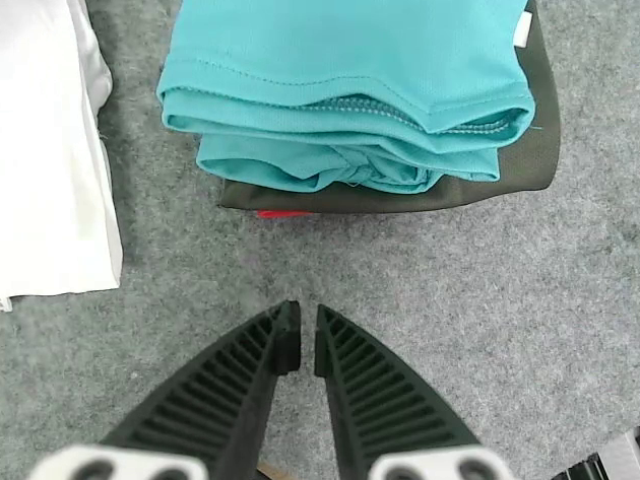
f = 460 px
What's the distance to the surface at x=212, y=16 from the camera position? A rough figure will do.
Answer: 183 mm
Is the surface at x=470, y=376 at a shallower depth than the surface at x=84, y=232? (yes/no)
Answer: no
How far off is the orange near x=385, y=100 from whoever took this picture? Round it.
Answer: not found
From this vantage point, how far off is the folded teal shirt near x=342, y=57? A rough figure will do.
Answer: 180 mm
